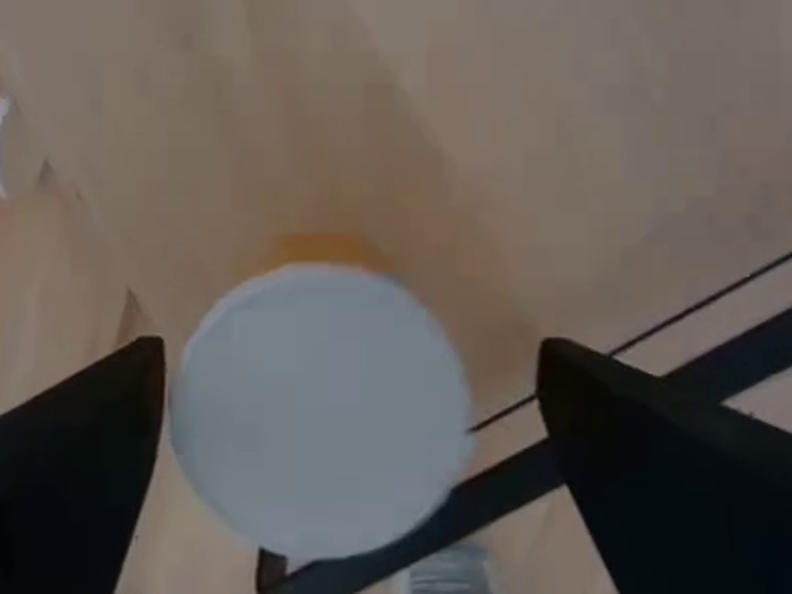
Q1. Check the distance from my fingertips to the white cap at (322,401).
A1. around 1.4 cm

